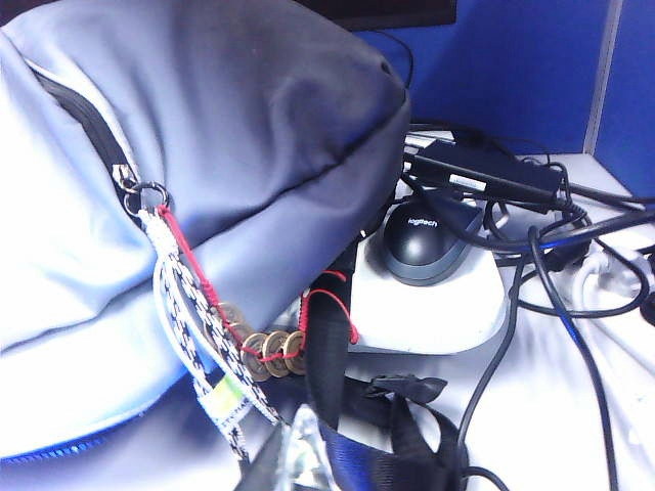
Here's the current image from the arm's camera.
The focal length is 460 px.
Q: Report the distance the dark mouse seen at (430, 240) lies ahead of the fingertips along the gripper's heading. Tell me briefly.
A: Roughly 213 millimeters ahead of the tips.
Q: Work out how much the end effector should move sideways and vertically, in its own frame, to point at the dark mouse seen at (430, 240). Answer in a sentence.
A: You'd move 71 millimeters right and 84 millimeters down.
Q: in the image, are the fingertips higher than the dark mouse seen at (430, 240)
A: No.
